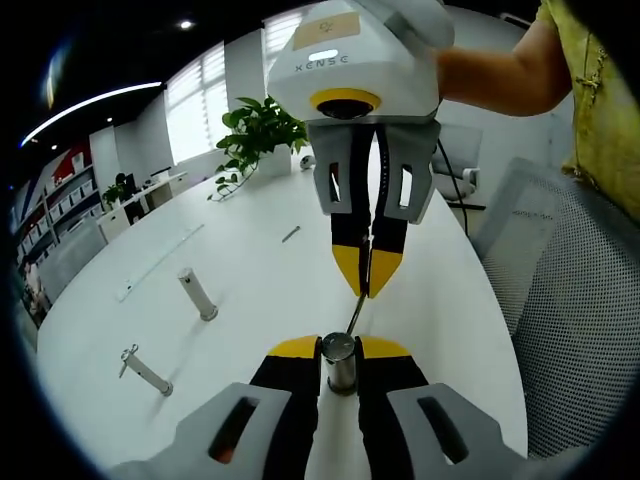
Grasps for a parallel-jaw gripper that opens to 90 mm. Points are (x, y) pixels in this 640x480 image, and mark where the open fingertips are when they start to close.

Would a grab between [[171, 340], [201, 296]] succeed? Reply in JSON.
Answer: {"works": false, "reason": "finger_hits_object"}

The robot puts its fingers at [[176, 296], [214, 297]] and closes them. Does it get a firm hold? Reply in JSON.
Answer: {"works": true}

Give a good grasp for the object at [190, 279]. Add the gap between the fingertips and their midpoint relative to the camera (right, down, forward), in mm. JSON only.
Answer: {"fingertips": [[182, 303], [211, 284]], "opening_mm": 42, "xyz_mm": [-154, 56, 194]}

